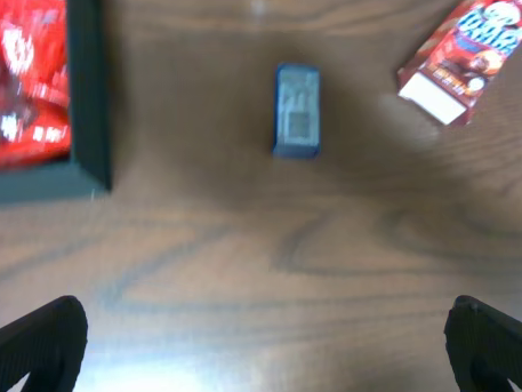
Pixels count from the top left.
From the fingertips, the distance to the small blue box at (297, 77) comes to 0.266 m.
